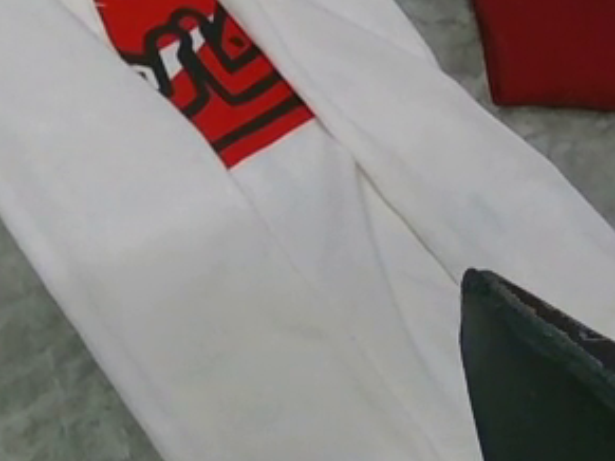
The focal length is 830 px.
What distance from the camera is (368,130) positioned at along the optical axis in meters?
0.464

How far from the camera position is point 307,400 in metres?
0.392

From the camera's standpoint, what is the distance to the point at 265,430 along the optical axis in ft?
1.246

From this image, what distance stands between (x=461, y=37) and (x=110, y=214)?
0.842 ft

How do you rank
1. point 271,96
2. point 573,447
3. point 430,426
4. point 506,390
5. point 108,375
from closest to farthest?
1. point 573,447
2. point 506,390
3. point 108,375
4. point 430,426
5. point 271,96

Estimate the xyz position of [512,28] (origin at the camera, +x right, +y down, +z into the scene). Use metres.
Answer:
(0.125, -0.124, 0.508)

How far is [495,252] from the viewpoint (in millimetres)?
457

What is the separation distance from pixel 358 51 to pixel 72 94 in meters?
0.166

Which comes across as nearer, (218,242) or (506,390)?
(506,390)

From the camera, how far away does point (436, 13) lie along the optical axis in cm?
52.4

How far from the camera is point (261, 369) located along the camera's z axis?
391mm

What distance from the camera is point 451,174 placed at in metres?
0.472

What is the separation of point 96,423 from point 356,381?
0.406ft

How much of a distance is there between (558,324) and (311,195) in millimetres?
325

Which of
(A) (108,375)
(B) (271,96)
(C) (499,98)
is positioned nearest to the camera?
(A) (108,375)

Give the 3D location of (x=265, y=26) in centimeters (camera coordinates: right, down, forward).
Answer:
(-2.4, -11.6, 46.5)

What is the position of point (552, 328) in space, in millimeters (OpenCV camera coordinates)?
(33, 13, 115)

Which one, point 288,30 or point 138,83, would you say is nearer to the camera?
point 138,83

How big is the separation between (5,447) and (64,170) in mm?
133

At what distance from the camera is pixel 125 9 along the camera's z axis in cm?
45.2

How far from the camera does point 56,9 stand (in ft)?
1.401

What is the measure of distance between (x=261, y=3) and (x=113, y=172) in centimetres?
14.1

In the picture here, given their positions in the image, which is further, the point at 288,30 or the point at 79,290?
the point at 288,30
